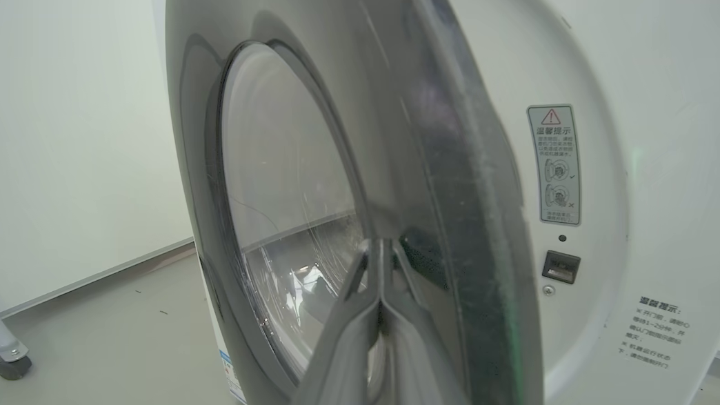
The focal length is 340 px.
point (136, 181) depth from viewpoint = 93.9 cm
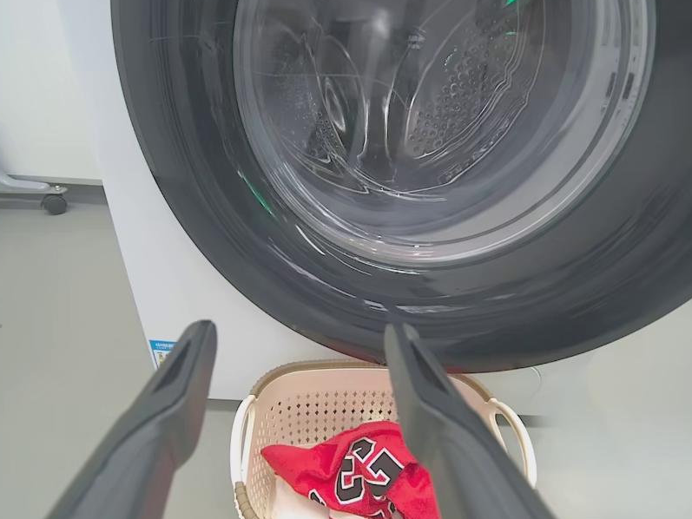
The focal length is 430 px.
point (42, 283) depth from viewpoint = 82.9 cm
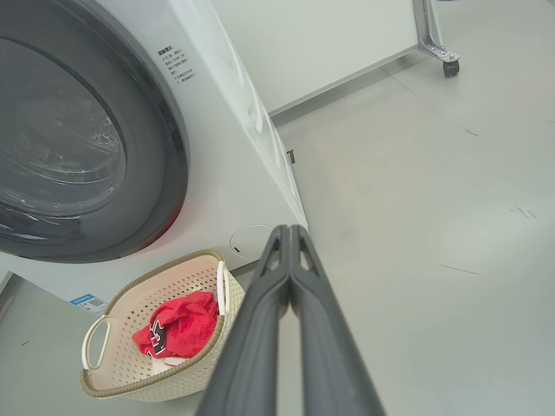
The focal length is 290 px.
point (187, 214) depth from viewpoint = 52.8 cm
